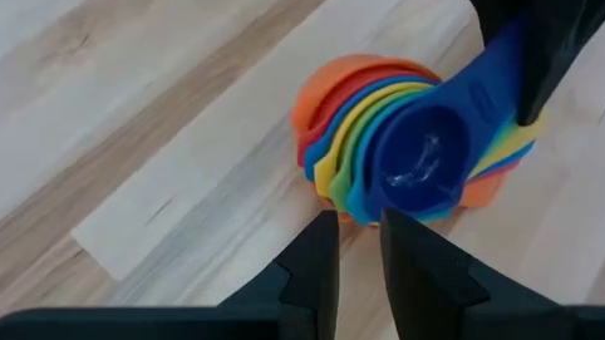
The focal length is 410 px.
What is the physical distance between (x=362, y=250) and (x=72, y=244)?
0.560 ft

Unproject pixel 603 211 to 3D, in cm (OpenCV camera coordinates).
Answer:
(20.5, 2.8, 26.6)

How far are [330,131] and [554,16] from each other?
10.7 centimetres

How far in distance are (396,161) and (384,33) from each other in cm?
16.8

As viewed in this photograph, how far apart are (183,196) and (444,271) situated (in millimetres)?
211

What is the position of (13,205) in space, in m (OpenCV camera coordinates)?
(-0.172, 0.021, 0.249)

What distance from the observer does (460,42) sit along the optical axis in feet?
1.020

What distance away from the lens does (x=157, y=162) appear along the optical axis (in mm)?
263

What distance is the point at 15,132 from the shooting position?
0.265 metres

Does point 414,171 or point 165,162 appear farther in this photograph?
point 165,162

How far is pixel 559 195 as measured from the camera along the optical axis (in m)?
0.268

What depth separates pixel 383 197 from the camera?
0.586 feet

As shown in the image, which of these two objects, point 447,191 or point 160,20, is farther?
point 160,20

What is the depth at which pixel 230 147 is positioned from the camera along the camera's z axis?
26.9 cm

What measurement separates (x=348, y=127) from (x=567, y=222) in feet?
0.606

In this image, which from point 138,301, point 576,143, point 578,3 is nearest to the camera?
point 578,3

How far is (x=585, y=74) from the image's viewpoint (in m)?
0.306

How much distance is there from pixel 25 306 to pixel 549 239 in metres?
0.314

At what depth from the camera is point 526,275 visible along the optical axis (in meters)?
0.248

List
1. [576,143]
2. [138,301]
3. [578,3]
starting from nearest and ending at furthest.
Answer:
1. [578,3]
2. [138,301]
3. [576,143]

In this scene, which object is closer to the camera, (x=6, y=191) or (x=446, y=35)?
(x=6, y=191)

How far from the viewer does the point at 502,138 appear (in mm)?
192

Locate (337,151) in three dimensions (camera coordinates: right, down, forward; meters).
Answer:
(0.016, -0.009, 0.181)
